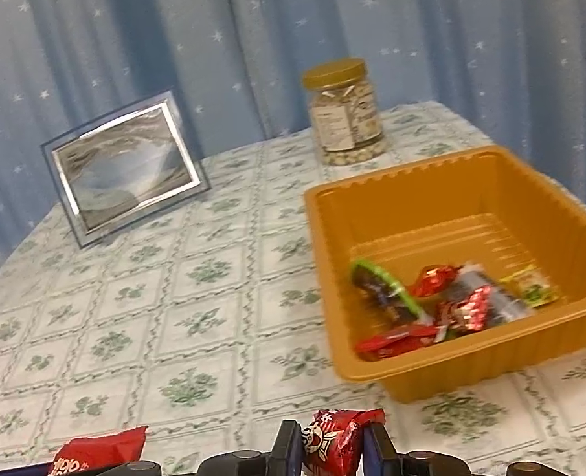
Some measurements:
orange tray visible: YES
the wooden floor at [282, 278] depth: not visible
